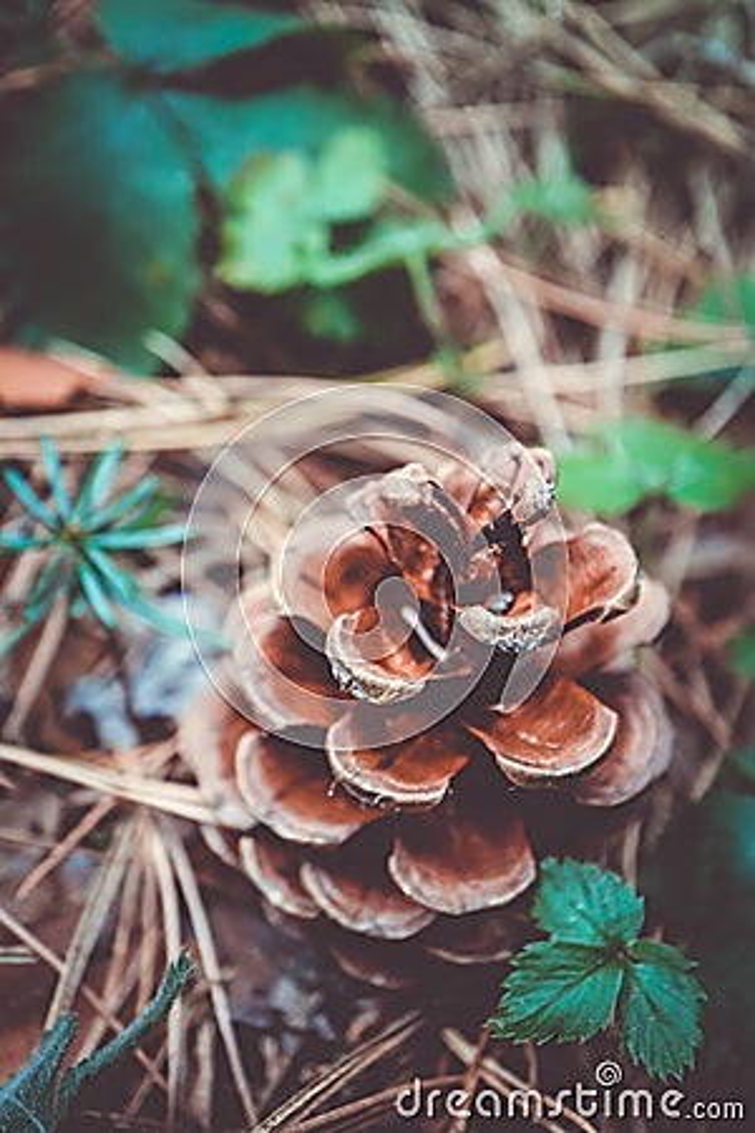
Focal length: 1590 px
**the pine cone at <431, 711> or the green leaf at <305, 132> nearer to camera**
the pine cone

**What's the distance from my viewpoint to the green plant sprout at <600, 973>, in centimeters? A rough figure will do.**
16 centimetres

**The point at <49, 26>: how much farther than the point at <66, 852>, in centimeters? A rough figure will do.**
5 centimetres

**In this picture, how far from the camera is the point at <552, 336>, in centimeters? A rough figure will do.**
25 centimetres

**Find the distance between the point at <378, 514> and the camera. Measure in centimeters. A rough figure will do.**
18 centimetres

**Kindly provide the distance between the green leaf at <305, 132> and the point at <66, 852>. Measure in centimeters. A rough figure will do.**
12 centimetres

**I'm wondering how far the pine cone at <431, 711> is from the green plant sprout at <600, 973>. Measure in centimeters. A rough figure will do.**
3 centimetres

